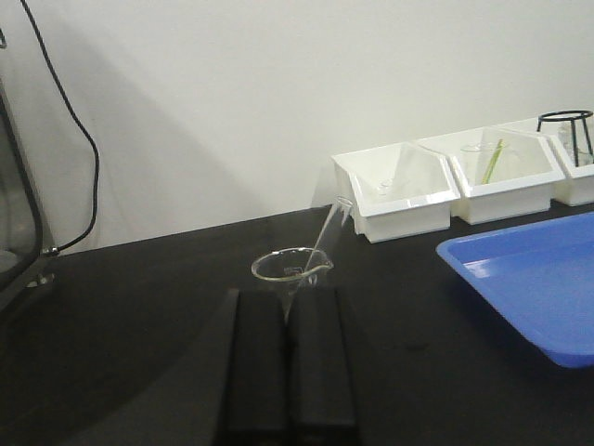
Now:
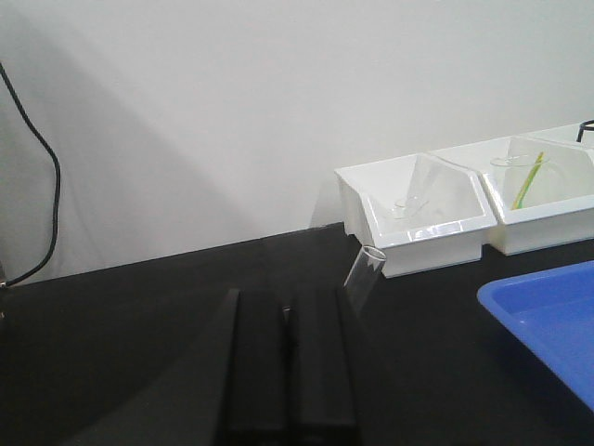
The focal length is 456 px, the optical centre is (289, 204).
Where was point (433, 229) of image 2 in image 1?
[408, 201]
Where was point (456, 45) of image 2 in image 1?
[437, 48]
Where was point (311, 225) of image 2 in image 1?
[312, 205]
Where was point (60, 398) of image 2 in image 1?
[112, 328]
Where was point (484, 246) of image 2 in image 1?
[452, 218]
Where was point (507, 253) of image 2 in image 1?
[471, 222]
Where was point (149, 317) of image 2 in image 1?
[177, 274]
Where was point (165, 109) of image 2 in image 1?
[187, 104]
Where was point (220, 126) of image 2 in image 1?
[233, 119]
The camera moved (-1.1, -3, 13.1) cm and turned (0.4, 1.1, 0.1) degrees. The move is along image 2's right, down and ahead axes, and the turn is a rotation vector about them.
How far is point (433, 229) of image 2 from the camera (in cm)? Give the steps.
Match in image 1: (408, 201)
Lens distortion: small
With the camera's turn undone = (408, 201) rotated by (-0.4, -1.1, -0.1) degrees = (399, 204)
Disparity in x = 399 − 433 = -34 px
Pixels from centre = 399 − 289 = 110 px
Depth = (focal length × move right − pixels from centre × move ahead) ÷ disparity = (456 × (-1.1) − 110 × 13.1) ÷ (-34) = (-501.6 − 1441) ÷ (-34) = -1942.6 ÷ (-34) = 57.1 cm
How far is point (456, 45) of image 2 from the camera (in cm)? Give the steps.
Match in image 1: (437, 48)
Lens distortion: small
With the camera's turn undone = (437, 48) rotated by (-0.4, -1.1, -0.1) degrees = (427, 52)
Disparity in x = 427 − 456 = -29 px
Pixels from centre = 427 − 289 = 138 px
Depth = (focal length × move right − pixels from centre × move ahead) ÷ disparity = (456 × (-1.1) − 138 × 13.1) ÷ (-29) = (-501.6 − 1807.8) ÷ (-29) = -2309.4 ÷ (-29) = 79.6 cm
